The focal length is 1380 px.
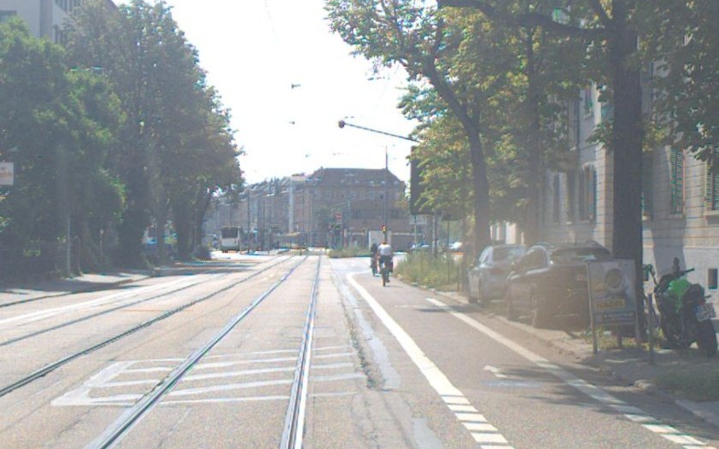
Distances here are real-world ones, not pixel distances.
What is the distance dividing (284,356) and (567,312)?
18.3 ft

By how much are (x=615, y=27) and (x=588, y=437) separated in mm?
11032

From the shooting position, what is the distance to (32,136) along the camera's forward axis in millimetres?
52150

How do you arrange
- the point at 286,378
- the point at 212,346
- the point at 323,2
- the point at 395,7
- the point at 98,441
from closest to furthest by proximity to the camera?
the point at 98,441 < the point at 286,378 < the point at 212,346 < the point at 395,7 < the point at 323,2

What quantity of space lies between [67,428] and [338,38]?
2761 cm

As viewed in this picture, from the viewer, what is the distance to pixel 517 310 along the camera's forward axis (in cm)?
2801

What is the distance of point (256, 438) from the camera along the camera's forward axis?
36.4 feet

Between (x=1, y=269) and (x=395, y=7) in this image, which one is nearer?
(x=395, y=7)

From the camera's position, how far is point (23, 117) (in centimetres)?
5275

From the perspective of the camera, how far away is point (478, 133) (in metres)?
46.0

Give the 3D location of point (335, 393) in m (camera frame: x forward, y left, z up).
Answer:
(14.12, 0.25, -1.65)

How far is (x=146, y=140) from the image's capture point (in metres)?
79.6

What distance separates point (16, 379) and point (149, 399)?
2.49 meters

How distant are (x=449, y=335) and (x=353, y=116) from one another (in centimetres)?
2648

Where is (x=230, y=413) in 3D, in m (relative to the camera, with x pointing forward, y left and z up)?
(12.57, 1.17, -1.64)

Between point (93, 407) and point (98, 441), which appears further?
point (93, 407)

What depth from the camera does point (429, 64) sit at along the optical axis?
37.7 meters

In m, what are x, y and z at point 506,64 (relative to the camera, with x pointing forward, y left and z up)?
(30.40, -3.25, 3.37)

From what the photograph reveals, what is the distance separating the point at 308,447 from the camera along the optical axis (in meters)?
10.5

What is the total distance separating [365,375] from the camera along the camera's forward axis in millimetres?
16230

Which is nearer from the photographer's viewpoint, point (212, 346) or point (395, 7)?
point (212, 346)

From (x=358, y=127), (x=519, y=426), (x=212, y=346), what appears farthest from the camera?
(x=358, y=127)

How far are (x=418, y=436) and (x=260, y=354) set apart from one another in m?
7.87
